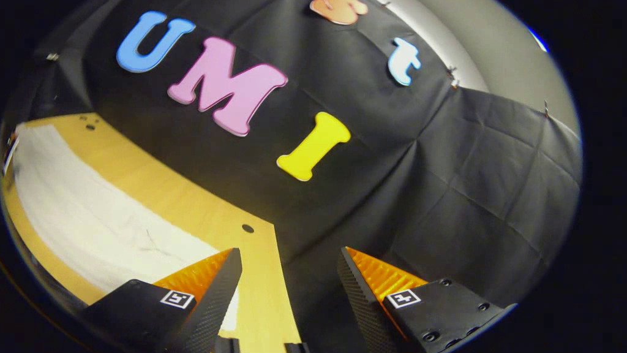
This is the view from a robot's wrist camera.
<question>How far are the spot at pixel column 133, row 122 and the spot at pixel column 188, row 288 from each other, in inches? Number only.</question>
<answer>33.7</answer>
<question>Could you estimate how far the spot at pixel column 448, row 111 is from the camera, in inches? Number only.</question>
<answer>29.4</answer>
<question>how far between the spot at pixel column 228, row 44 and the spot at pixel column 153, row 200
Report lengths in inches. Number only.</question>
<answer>25.1</answer>
